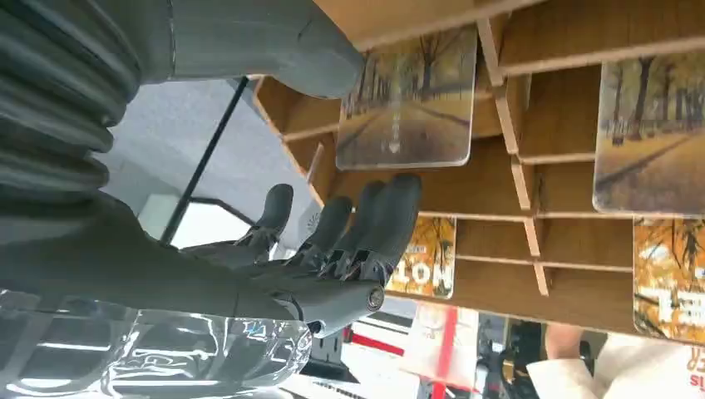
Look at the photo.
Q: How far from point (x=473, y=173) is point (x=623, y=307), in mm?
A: roughly 83 mm
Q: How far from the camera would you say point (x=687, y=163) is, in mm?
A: roughly 98 mm
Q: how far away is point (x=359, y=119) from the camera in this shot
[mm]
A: roughly 137 mm
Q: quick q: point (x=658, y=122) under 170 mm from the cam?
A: yes
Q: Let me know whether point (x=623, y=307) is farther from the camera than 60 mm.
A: yes
